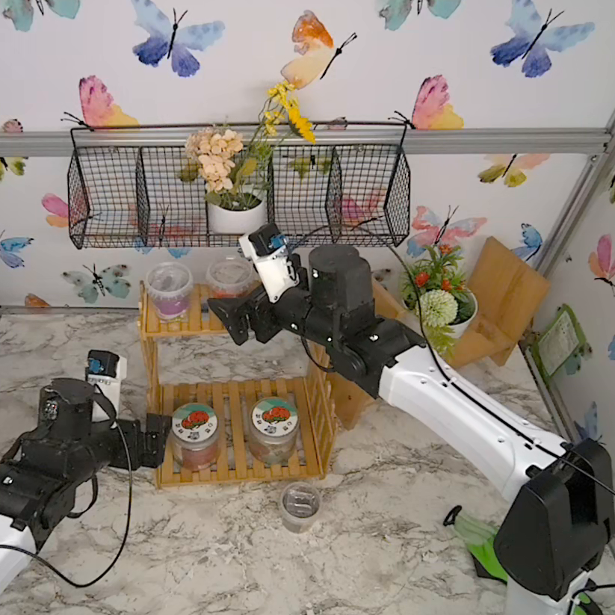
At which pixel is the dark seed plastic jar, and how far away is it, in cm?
(300, 502), 88.8 cm
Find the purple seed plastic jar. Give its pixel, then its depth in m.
(170, 284), 0.799 m
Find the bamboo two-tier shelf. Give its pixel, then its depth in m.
(270, 429), 0.918 m
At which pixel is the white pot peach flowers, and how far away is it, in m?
(235, 172), 0.878 m
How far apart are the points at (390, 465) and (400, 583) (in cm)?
20.7
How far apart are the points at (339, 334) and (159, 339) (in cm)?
60.7
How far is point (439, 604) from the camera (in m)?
0.851
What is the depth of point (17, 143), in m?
0.956
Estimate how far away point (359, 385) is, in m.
0.638
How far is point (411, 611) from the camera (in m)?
0.841
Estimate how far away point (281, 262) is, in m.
0.697
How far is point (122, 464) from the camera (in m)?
0.704
